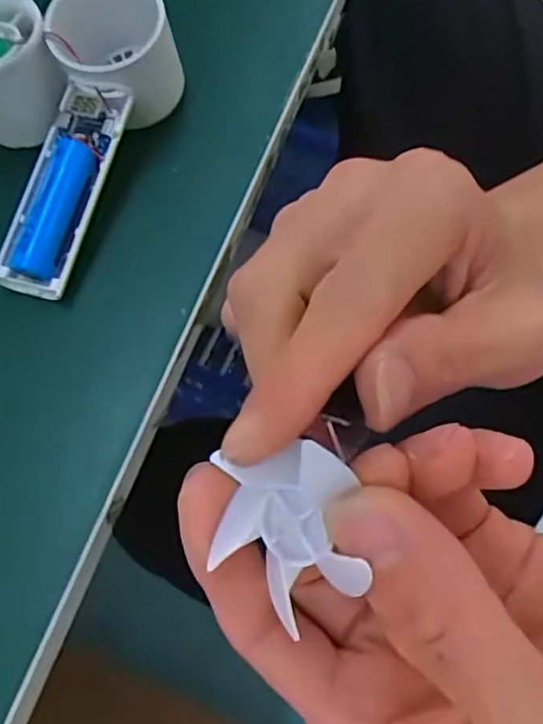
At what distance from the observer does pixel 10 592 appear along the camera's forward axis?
1.738 feet

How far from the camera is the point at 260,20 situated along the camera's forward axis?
1.358ft

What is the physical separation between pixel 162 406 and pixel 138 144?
0.448 ft

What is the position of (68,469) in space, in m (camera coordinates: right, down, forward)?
(-0.177, 0.093, 0.545)

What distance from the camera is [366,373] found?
0.455ft

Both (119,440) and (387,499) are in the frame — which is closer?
(387,499)

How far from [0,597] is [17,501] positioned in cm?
7.8

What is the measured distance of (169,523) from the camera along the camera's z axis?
1.724 ft

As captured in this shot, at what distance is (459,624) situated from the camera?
11.9 centimetres

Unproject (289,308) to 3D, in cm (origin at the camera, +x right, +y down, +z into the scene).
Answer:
(0.4, -1.3, 14.9)

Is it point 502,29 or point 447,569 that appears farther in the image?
point 502,29

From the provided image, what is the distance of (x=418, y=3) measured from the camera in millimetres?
393

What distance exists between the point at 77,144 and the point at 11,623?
42.0 cm

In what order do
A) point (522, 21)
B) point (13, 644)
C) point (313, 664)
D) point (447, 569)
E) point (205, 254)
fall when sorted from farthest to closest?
point (13, 644)
point (522, 21)
point (205, 254)
point (313, 664)
point (447, 569)

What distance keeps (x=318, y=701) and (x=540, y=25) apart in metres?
0.429

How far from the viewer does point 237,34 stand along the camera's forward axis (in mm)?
413

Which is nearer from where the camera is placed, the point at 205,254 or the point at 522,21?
the point at 205,254

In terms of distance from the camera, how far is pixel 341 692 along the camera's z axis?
150 mm

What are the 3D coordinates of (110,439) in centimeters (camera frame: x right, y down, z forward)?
(-14.4, 6.8, 55.8)

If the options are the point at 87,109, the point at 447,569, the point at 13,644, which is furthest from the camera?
the point at 13,644

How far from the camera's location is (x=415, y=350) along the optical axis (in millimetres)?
147

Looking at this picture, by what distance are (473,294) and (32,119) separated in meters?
0.237
